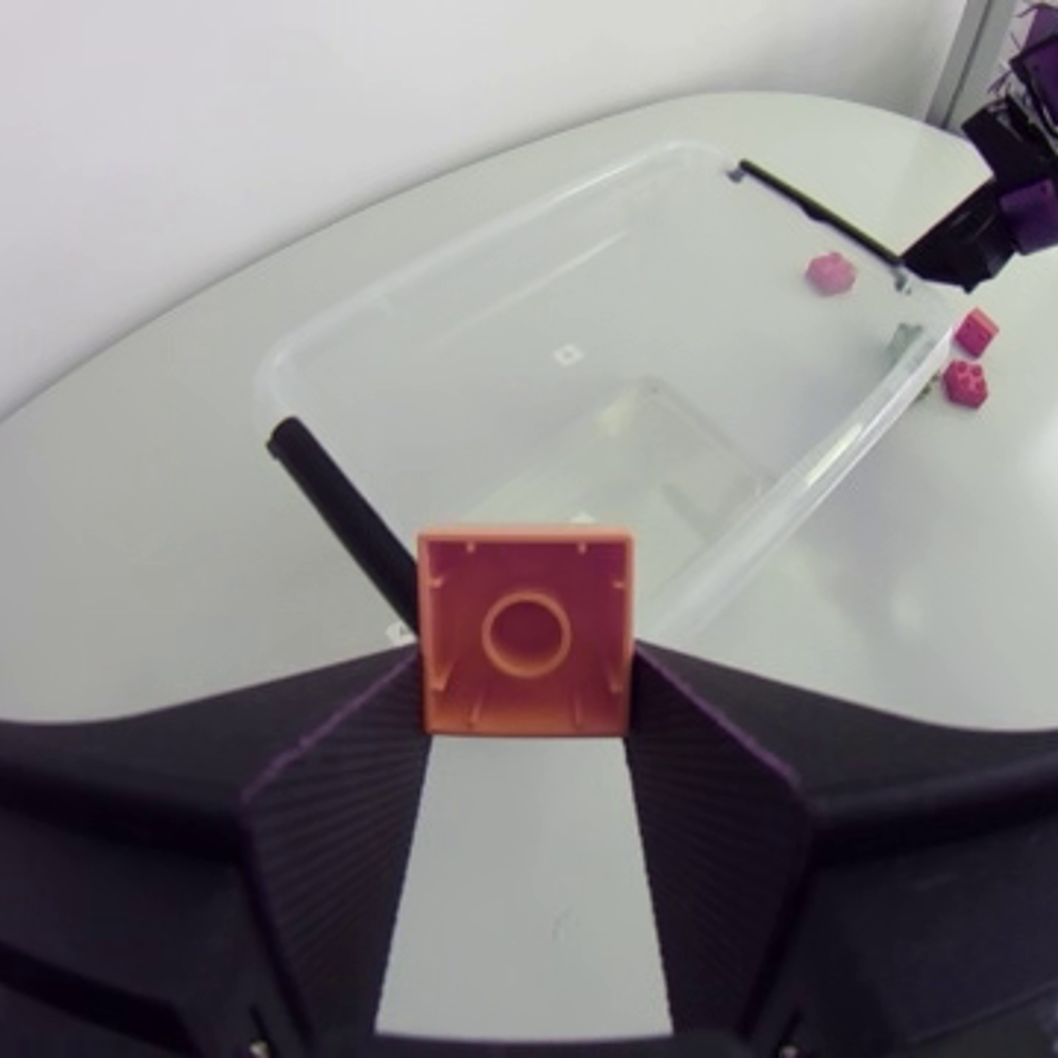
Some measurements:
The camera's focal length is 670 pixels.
- breadth of the square single-stud orange brick (meters): 0.032
- depth to the square single-stud orange brick (meters): 0.100
